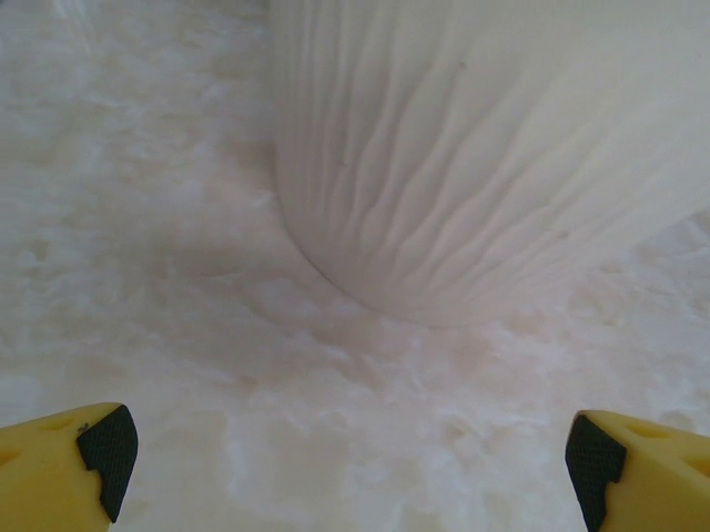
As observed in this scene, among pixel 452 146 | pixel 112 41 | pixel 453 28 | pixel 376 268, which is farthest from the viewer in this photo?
pixel 112 41

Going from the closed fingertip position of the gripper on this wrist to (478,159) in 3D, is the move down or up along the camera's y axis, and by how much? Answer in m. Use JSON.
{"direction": "up", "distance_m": 0.070}

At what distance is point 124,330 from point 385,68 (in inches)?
7.89

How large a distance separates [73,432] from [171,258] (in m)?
0.20

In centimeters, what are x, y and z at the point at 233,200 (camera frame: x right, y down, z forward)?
(-7.7, -4.7, 29.5)

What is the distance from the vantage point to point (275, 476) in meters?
0.23

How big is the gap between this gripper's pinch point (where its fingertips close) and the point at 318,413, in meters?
0.16

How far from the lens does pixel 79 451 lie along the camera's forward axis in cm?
7.6

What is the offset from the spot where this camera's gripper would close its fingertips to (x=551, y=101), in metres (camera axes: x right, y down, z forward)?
(0.055, -0.080, 0.024)

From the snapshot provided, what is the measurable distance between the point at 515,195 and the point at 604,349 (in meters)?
0.20

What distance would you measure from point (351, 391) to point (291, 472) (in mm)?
54

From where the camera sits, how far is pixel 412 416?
25.2cm

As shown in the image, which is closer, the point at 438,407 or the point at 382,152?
the point at 382,152

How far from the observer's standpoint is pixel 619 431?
0.08m

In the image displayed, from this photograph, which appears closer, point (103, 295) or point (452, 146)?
point (452, 146)

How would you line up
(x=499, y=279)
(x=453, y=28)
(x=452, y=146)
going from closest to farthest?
(x=453, y=28)
(x=452, y=146)
(x=499, y=279)

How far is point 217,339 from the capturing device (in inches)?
9.90

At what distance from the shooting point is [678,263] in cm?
34.4

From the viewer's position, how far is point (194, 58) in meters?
0.35

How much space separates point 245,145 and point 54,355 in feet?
0.59

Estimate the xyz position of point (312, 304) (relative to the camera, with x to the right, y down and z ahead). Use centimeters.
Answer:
(-2.2, 2.1, 27.2)

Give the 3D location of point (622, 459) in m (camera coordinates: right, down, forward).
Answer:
(0.049, 0.034, 0.077)

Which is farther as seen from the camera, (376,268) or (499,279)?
(376,268)

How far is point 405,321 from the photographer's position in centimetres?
27.8

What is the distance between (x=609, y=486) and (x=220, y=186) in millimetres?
274

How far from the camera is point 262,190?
30.2 cm

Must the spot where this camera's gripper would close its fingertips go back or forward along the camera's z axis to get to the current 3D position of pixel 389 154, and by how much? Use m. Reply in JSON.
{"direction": "forward", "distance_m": 0.066}
